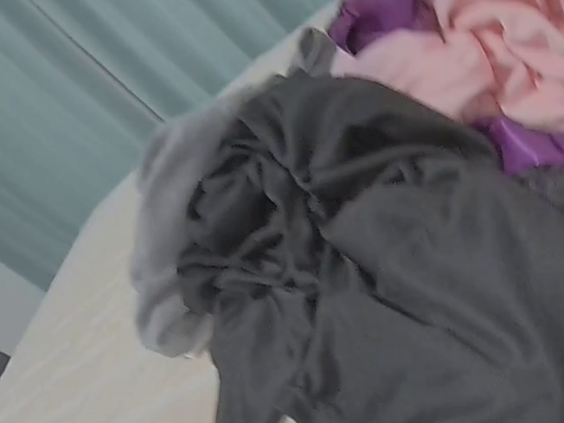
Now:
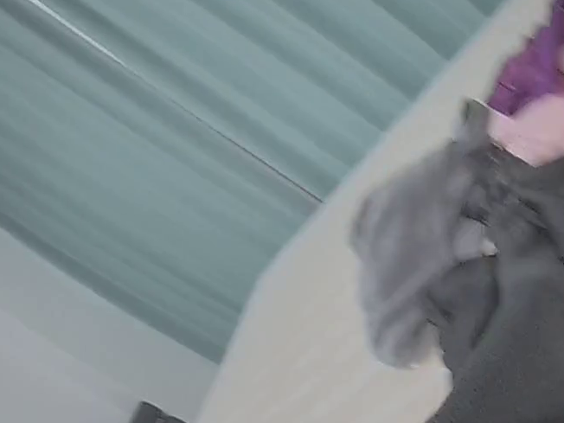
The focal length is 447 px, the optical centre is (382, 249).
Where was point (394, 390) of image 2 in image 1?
[165, 382]
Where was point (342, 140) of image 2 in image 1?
[213, 72]
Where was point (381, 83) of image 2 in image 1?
[268, 18]
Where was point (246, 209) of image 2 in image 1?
[95, 132]
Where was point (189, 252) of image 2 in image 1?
[30, 172]
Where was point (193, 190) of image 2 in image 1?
[40, 103]
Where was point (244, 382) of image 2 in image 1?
[52, 332]
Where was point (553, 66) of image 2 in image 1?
out of view
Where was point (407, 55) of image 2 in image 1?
out of view
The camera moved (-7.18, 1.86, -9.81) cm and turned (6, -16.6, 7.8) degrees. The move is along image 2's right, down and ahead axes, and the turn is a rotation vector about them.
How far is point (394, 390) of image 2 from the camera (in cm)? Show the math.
Match in image 1: (165, 382)
Lens distortion: too large to triangulate
Depth ~ 47.7 cm
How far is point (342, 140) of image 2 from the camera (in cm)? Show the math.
Match in image 1: (213, 72)
Lens distortion: too large to triangulate
Depth ~ 173.2 cm
